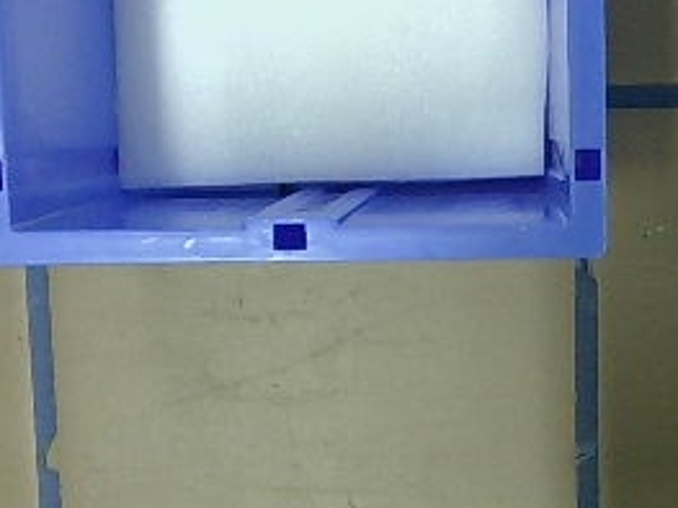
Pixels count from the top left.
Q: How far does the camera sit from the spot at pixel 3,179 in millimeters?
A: 393 millimeters from the camera.
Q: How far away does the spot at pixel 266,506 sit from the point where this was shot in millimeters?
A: About 543 millimeters.
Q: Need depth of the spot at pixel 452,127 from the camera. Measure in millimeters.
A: I'd estimate 475 millimeters.
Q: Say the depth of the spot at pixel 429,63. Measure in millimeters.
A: Somewhere near 474 millimeters.
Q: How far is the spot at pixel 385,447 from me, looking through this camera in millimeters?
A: Roughly 531 millimeters.
